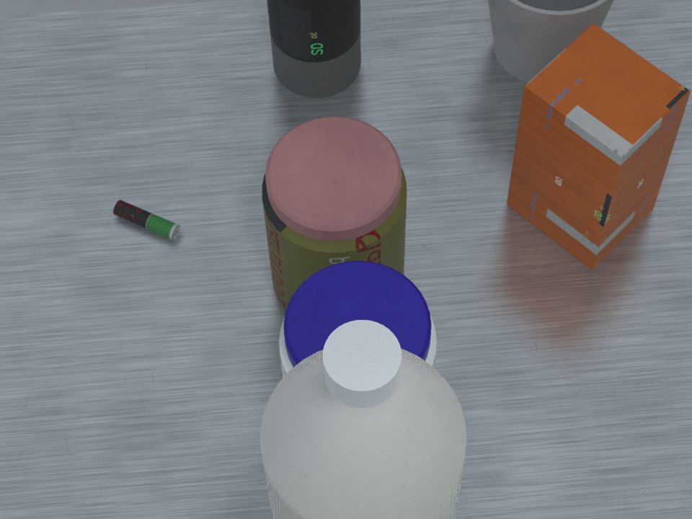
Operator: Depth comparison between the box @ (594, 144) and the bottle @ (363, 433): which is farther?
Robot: the box
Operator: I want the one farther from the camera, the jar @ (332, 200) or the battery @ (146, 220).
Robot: the battery
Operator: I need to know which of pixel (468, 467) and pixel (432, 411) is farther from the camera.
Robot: pixel (468, 467)
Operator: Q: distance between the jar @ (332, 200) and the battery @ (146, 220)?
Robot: approx. 6.9 in
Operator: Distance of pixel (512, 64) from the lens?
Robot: approx. 39.3 in
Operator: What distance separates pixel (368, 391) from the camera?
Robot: approx. 22.1 in
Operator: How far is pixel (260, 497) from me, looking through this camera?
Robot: approx. 34.2 in
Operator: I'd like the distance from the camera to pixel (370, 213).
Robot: approx. 32.1 in
